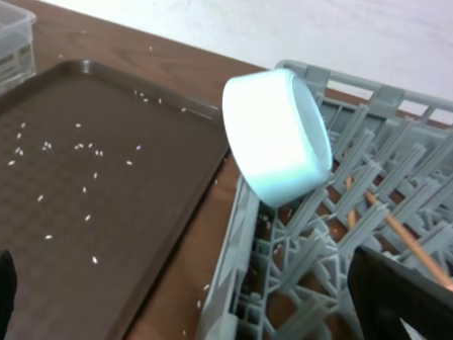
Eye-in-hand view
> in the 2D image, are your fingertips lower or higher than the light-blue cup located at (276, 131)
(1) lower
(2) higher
(1) lower
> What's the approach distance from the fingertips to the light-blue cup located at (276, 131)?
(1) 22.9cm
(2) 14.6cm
(2) 14.6cm
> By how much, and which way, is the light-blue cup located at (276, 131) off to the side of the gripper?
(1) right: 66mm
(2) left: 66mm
(1) right: 66mm
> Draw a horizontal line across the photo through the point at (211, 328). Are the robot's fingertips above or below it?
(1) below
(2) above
(2) above
